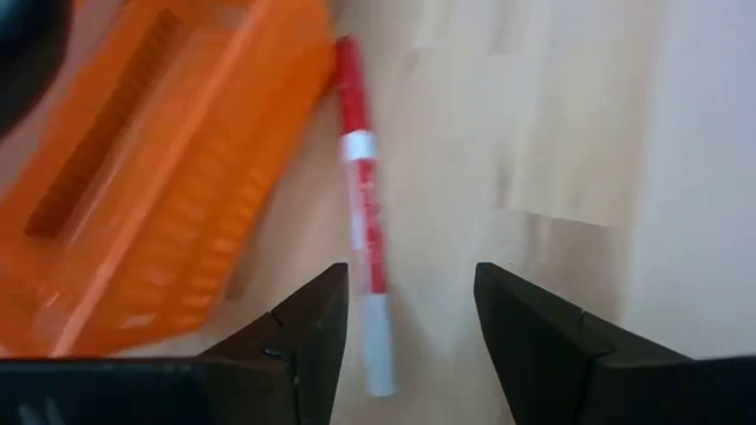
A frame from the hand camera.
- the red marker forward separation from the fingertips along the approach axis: 0.020 m
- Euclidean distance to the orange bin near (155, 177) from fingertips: 0.075 m
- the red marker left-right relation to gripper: Left
